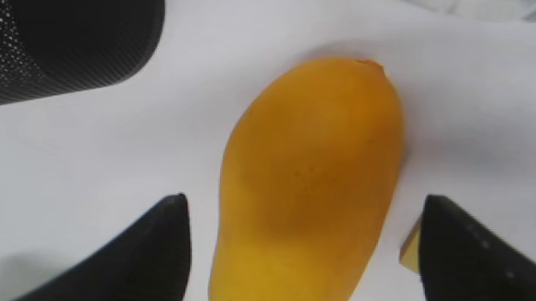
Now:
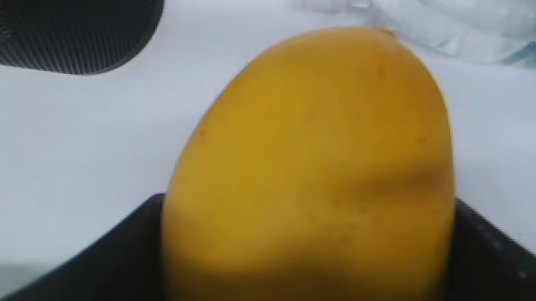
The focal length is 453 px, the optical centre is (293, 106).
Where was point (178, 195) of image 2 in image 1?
moved
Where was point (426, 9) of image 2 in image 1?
out of view
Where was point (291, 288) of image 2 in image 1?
out of view
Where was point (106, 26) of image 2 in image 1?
[105, 48]
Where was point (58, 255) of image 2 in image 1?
hidden
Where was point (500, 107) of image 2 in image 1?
[535, 62]
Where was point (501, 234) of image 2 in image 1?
on the gripper
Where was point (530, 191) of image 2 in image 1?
out of view
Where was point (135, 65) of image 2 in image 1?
[147, 73]
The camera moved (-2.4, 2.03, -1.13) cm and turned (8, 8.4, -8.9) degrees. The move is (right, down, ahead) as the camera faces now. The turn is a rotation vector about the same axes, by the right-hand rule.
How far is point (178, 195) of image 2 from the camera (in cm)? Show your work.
Match in image 1: it moved, so can't triangulate
Estimated depth ≈ 8.9 cm
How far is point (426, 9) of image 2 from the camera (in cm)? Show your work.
Match in image 1: out of view, so can't triangulate
Estimated depth ≈ 16.2 cm
